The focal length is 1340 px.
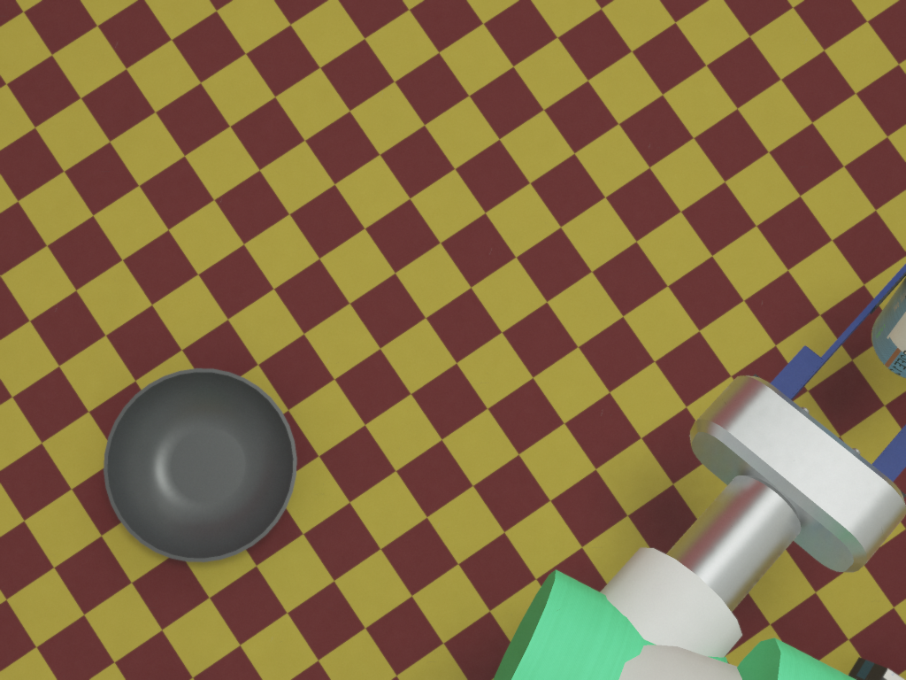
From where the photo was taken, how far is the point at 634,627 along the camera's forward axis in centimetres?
66.0

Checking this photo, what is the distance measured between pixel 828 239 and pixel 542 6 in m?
0.32

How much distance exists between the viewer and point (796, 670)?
571 mm

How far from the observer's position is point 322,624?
3.623 ft

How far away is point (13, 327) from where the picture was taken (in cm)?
113.1

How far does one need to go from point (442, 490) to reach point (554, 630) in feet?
1.57

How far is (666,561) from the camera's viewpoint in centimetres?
67.8

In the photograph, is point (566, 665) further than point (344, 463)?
No

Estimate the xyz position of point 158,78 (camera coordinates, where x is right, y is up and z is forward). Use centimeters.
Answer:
(-25.4, 22.6, 115.6)

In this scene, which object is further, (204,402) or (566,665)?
(204,402)

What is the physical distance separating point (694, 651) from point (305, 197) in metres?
0.61

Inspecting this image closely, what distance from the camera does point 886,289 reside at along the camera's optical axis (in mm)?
769

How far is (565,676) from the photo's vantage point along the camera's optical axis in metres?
0.64

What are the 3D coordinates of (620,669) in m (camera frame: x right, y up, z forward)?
(0.080, -0.158, 0.641)

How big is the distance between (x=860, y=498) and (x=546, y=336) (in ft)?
1.52

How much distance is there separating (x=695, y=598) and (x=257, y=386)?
513 mm

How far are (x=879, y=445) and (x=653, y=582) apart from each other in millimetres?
522

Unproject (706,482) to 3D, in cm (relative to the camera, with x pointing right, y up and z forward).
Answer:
(21.2, -11.9, 112.0)

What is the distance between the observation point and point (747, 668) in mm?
615

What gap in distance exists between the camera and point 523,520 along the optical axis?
111.5 cm
